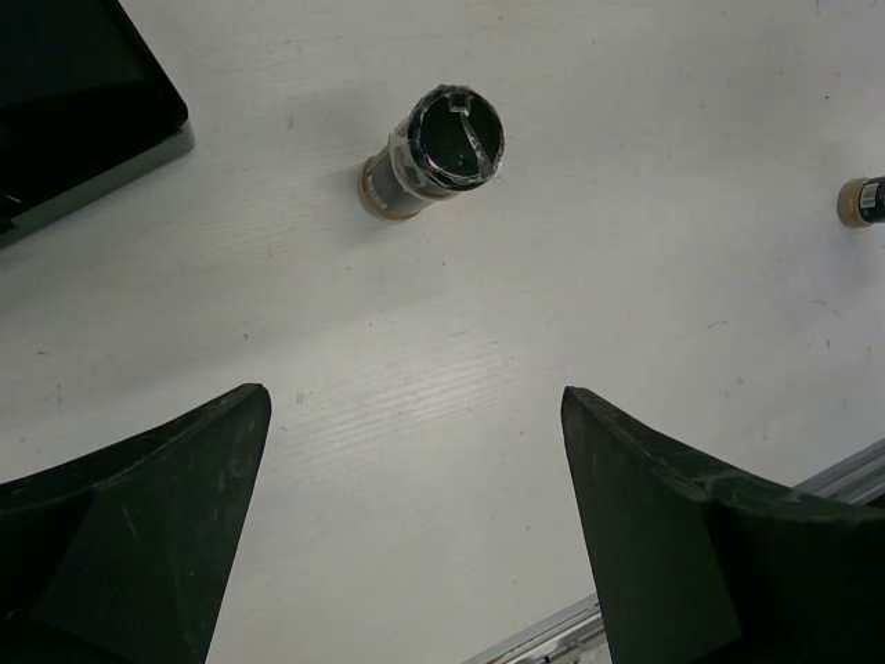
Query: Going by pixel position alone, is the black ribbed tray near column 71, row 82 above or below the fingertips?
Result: above
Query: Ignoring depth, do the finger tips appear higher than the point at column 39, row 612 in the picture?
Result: yep
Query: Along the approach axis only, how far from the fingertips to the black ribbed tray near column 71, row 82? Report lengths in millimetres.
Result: 139
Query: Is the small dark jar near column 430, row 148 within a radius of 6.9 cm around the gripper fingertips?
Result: nope
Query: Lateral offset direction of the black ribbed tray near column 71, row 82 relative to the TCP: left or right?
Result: left
